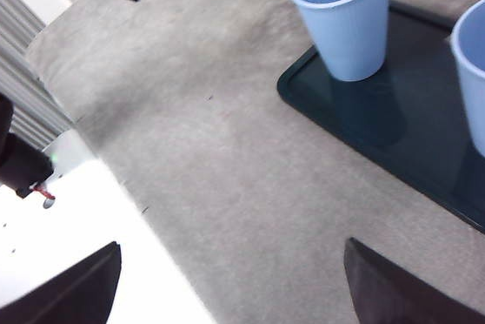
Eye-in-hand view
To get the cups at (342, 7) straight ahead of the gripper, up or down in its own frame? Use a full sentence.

In the gripper's own frame, the vertical direction toward the cups at (342, 7) is up.

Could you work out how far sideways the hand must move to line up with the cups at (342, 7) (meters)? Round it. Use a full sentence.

Measured left/right from the fingertips, the cups at (342, 7) sits 0.09 meters to the right.

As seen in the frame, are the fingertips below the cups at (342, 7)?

Yes.

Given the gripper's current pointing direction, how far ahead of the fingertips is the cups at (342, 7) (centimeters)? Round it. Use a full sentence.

The approach-axis offset between the TCP and the cups at (342, 7) is 23 centimeters.

